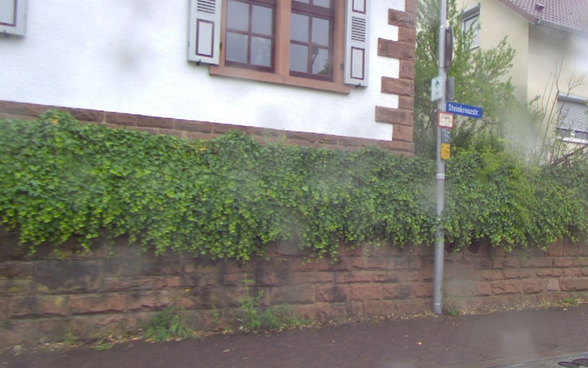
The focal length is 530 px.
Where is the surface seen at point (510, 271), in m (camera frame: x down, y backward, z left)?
(1.25, -7.53, -3.20)

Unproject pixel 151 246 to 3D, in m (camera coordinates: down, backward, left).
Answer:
(0.63, -5.73, 1.49)

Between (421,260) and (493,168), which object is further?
(493,168)

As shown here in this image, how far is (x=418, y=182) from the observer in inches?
274

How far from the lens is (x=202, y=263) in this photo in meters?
5.88

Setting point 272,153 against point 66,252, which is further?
point 272,153

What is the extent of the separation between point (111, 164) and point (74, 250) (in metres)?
0.89

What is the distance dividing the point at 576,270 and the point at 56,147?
754 centimetres

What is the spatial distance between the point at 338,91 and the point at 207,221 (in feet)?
12.9

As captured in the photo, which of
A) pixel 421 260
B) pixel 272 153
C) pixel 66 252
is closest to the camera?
pixel 66 252

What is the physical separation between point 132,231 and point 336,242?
93.7 inches

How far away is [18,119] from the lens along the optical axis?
5.53 m

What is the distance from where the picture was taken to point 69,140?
5.57 metres

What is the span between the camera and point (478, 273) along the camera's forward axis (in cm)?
730

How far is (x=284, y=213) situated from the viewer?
20.3ft

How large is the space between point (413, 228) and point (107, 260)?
375 centimetres

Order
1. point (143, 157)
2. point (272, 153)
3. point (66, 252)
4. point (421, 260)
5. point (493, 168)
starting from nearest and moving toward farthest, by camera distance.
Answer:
point (66, 252)
point (143, 157)
point (272, 153)
point (421, 260)
point (493, 168)

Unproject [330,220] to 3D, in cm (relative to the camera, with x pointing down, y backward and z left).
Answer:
(44, -651, -46)

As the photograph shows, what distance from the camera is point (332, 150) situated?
6.75 metres

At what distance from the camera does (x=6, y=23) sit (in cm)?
722

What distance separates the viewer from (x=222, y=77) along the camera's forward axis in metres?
8.19

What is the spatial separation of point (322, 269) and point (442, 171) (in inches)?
91.0

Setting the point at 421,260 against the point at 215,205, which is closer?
the point at 215,205
